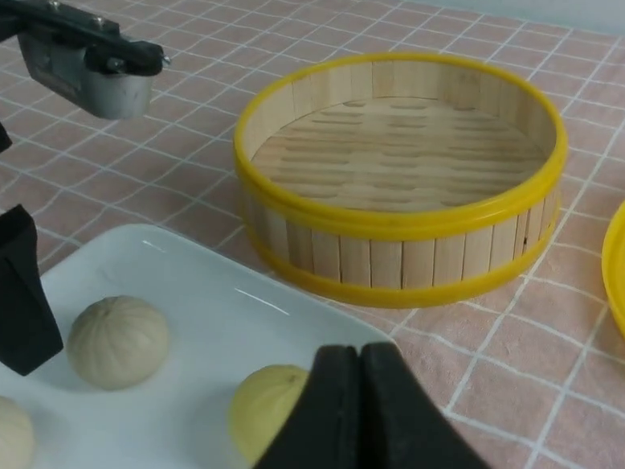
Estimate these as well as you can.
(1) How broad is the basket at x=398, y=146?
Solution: It's about 0.203 m across.
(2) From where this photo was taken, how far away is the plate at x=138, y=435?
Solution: Looks like 0.384 m.
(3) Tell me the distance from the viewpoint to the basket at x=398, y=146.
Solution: The basket at x=398, y=146 sits about 0.562 m away.
